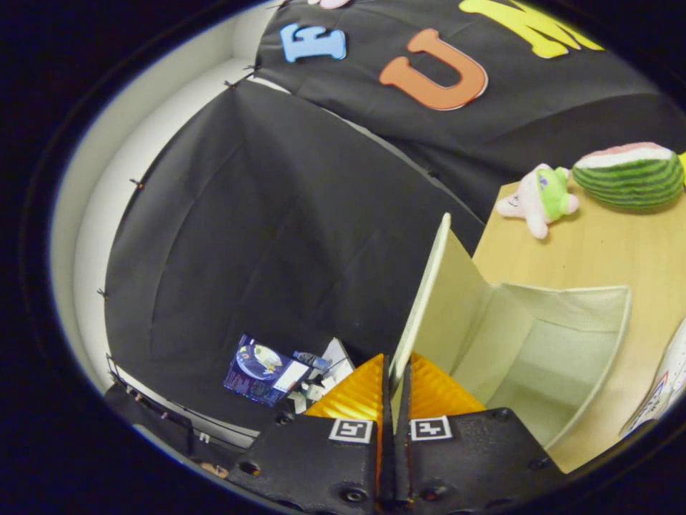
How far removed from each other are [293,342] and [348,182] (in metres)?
0.795

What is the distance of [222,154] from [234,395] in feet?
4.109

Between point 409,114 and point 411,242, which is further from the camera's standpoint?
point 411,242

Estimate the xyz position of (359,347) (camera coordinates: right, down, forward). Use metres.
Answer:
(0.062, 0.478, 0.998)

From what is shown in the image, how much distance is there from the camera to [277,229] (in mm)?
847

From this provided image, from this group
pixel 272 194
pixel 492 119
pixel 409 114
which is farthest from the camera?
pixel 272 194

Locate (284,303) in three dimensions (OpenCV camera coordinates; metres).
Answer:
(-0.247, 0.211, 0.907)

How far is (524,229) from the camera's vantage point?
18.98 inches

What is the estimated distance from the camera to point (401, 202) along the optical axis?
855 millimetres

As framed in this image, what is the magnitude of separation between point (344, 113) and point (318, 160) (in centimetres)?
25.5

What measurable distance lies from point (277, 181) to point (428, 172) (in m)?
0.609

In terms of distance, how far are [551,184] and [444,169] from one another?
1.669ft

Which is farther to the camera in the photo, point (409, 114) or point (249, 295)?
point (249, 295)

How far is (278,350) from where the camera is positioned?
2.635 ft

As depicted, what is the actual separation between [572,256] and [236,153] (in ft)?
3.691

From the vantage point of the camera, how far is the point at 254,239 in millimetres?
841

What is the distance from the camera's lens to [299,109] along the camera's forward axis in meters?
0.734

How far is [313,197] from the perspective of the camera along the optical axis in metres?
0.828

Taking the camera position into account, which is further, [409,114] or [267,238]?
[267,238]

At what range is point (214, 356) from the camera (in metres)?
0.875

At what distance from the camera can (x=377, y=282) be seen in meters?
0.931

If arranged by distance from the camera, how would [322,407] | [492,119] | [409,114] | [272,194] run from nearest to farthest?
[322,407]
[492,119]
[409,114]
[272,194]

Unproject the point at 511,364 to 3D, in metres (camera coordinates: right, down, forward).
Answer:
(0.279, 0.217, 0.274)
